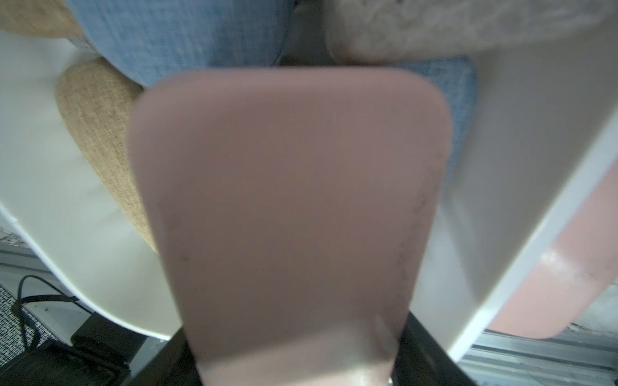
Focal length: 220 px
Looking at this photo, what's the depth of the point at <498, 291> in cm? Return JSON. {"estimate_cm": 8.7}
How far is the point at <533, 296> from me, looking through this camera in cm? Return JSON. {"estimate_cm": 13.5}
Report the depth value at the point at <420, 370>. (Unit: cm) Return JSON. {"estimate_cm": 6.2}
